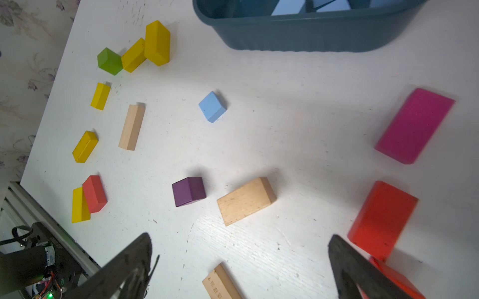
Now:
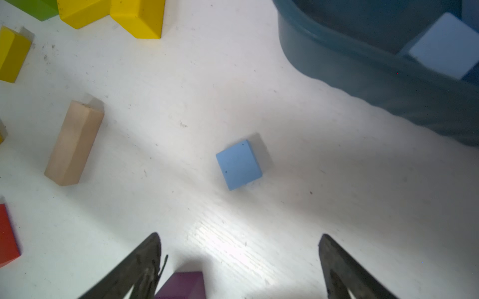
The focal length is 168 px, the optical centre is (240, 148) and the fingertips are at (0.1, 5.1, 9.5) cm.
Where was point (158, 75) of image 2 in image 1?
[169, 79]
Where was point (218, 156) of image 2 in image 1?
[200, 104]
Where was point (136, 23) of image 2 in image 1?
[155, 56]
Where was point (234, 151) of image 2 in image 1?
[208, 99]
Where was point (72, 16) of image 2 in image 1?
[127, 66]
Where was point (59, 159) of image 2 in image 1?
[125, 135]
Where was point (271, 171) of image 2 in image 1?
[231, 107]
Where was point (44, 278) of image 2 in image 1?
[119, 211]
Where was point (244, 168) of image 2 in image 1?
[215, 108]
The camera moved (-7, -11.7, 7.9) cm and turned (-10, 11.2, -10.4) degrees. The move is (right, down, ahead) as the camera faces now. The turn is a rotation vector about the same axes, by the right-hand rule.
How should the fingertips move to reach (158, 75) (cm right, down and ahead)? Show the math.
In image 1: (169, 79)
Lens distortion: small, but non-square pixels can throw off triangulation
Depth ≈ 16.0 cm
Right of the camera ≈ -7.8 cm
Down from the camera ≈ -6.5 cm
From the fingertips = (right, down, depth) - fingertips = (-7.8, -6.5, 16.0) - (0.1, 5.1, 9.5) = (-7.9, -11.6, 6.5) cm
Between the fingers? no
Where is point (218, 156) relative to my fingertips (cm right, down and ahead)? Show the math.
In image 1: (200, 104)
Lens distortion: small
Without the rotation = (200, 104) rotated by (10, -11.2, 10.4) degrees = (172, 56)
Parallax in y = 56 - 156 = -100 px
Pixels from centre = 56 - 148 = -92 px
Depth = (focal length · move down - pixels from centre · move ahead) / parallax = (168 · (-11.7) - (-92) · 7.9) / (-100) = (-1965.6 - (-726.8)) / (-100) = -1238.8 / (-100) = 12.4 cm
Right of the camera = (x - centre x) · depth / focal length = (218 - 240) · 12.4 / 168 = -1.6 cm
Down from the camera = (y - centre y) · depth / focal length = (156 - 148) · 12.4 / 168 = 0.6 cm
From the fingertips = (right, down, depth) - fingertips = (-1.6, 0.6, 12.4) - (0.1, 5.1, 9.5) = (-1.7, -4.5, 2.9) cm
Between the fingers? no
